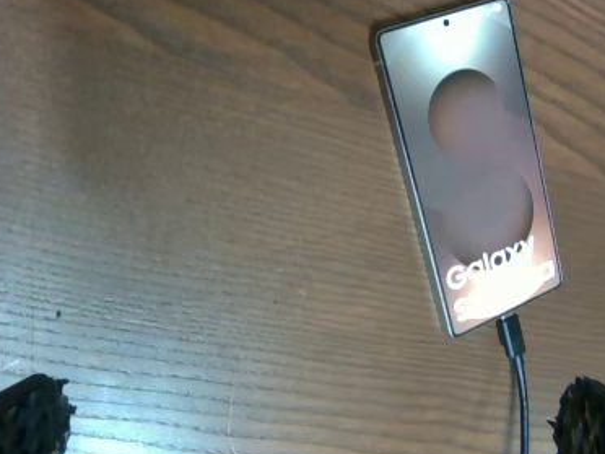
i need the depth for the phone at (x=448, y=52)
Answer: ~0.254 metres.
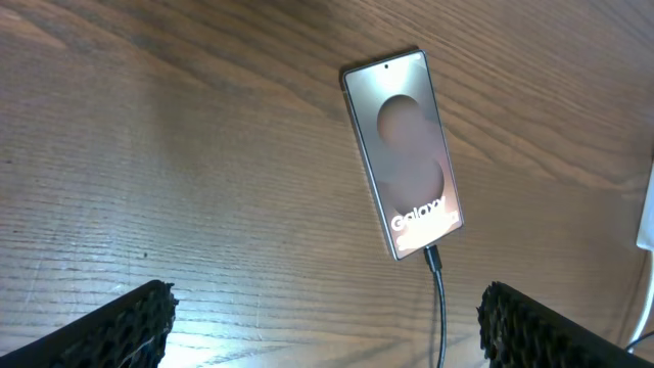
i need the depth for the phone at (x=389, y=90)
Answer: ~0.260 metres.
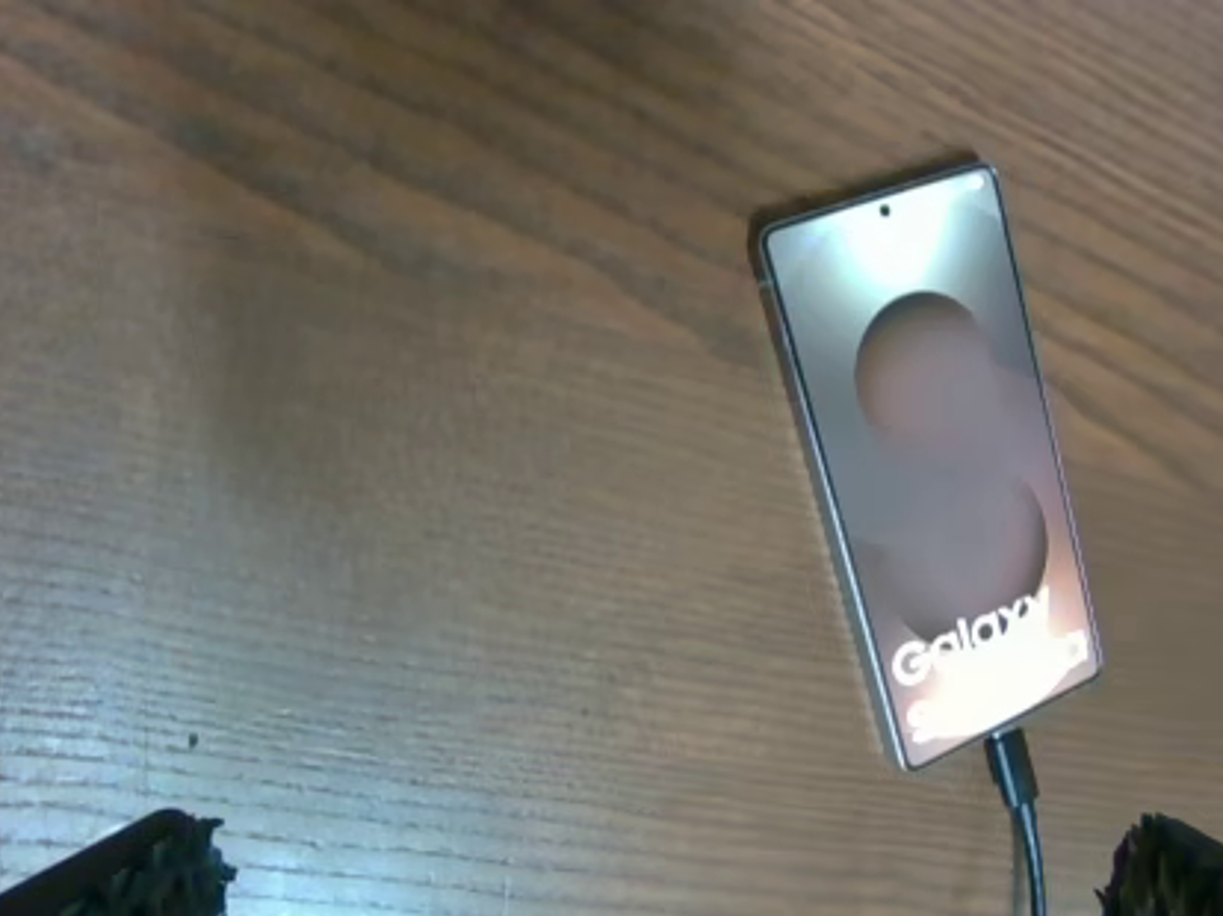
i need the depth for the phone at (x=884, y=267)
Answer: ~0.259 metres.
